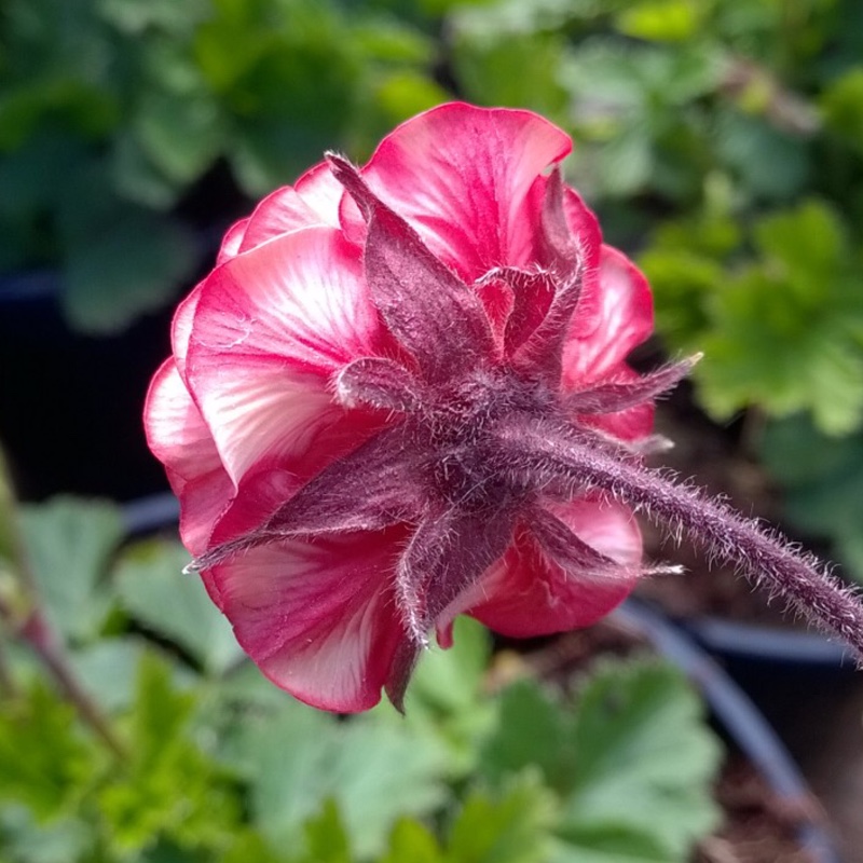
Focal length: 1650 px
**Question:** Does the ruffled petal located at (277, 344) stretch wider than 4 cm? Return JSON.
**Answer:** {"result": false}

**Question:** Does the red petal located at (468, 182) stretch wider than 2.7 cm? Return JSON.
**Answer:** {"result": false}

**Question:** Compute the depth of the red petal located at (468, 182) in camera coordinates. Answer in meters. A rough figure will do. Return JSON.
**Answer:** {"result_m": 0.13}

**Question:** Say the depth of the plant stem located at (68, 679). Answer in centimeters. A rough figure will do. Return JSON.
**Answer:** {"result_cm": 19}

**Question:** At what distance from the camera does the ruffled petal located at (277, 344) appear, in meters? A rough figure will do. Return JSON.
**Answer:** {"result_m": 0.12}

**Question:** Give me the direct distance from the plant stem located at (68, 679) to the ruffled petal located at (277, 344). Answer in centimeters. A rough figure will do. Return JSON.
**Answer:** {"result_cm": 8}

